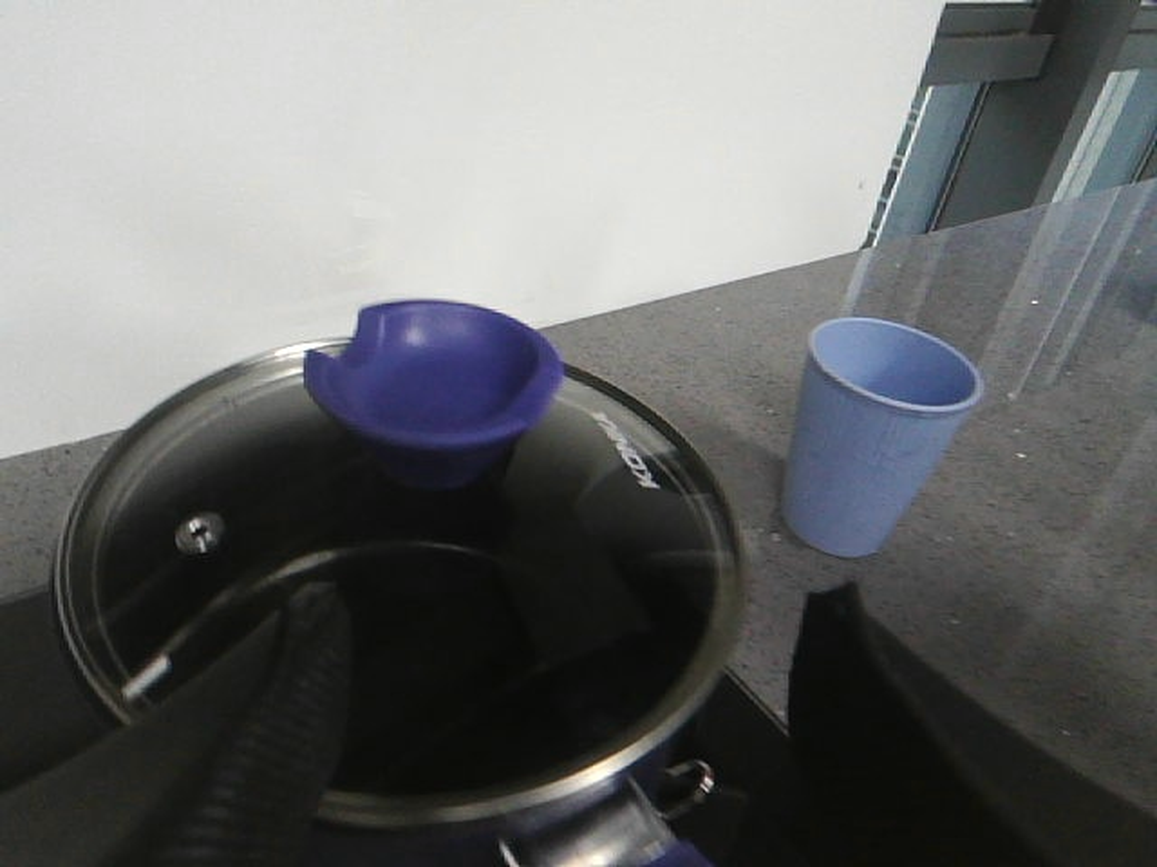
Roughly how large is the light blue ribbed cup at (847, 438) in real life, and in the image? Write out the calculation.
True span ~ 12.1 cm
Endpoints: (790, 528), (918, 331)
Span in pixels = sqrt((918 - 790)**2 + (528 - 331)**2) = 235 px
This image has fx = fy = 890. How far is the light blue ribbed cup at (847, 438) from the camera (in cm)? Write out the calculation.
Distance = focal length * true span / span in pixels = 890 * 12.1 / 235 = 45.8 cm
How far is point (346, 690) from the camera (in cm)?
11.0
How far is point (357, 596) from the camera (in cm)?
21.3
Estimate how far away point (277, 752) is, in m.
0.09
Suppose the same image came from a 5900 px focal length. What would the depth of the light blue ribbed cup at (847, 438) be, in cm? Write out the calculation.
Distance = focal length * true span / span in pixels = 5900 * 12.1 / 235 = 303.8 cm
